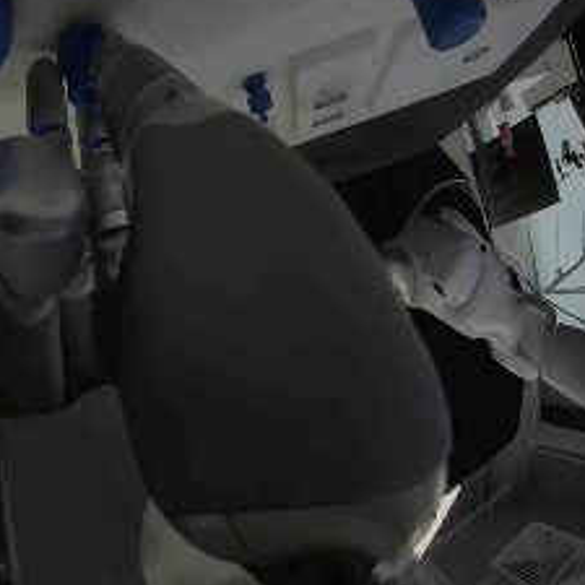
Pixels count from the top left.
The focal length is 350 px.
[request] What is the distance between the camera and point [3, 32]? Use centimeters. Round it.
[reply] 6
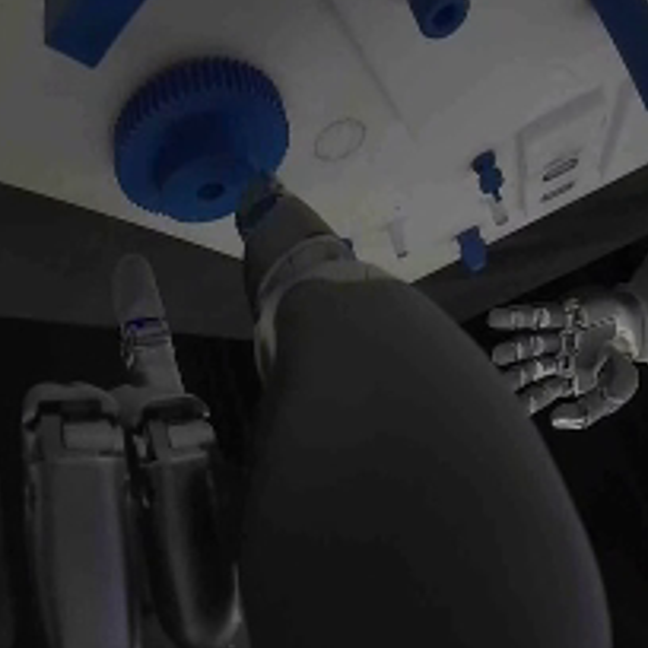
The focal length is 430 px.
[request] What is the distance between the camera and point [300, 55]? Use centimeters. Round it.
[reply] 13
